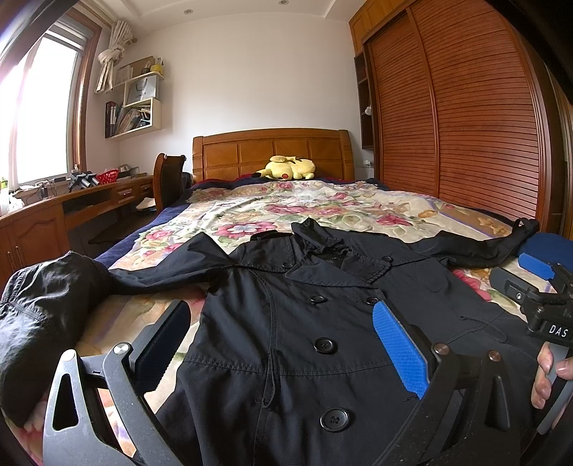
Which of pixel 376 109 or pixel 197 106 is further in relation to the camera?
pixel 197 106

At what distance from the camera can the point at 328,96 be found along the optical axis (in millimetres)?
1607

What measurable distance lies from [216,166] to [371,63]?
1.498 m

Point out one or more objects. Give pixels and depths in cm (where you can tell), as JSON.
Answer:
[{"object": "floral bedspread", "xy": [287, 212]}, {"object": "desk", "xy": [54, 212]}, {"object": "black double-breasted coat", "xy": [304, 323], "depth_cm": 25.3}, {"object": "wooden headboard", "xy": [271, 151], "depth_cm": 166.1}, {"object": "chair", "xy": [168, 179], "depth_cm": 111.1}, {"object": "yellow plush toy", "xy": [290, 169], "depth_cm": 152.7}]

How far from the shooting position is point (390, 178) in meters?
1.368

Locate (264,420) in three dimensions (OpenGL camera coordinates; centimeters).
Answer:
(-1.3, -13.5, -12.6)

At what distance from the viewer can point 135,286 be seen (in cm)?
31.6

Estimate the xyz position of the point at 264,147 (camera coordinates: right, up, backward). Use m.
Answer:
(-0.139, 0.744, -1.648)

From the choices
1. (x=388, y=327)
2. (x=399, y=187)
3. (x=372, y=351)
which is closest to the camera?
(x=388, y=327)

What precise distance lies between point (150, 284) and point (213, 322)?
15.4cm

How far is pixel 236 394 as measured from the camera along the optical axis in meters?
0.149

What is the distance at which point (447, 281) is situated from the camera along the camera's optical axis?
0.285m

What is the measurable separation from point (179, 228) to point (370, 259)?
628mm

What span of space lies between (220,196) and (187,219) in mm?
514

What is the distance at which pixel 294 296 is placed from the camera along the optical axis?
1.004ft

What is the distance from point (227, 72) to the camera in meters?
1.446

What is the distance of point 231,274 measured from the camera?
348 mm

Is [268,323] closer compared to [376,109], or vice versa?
[268,323]
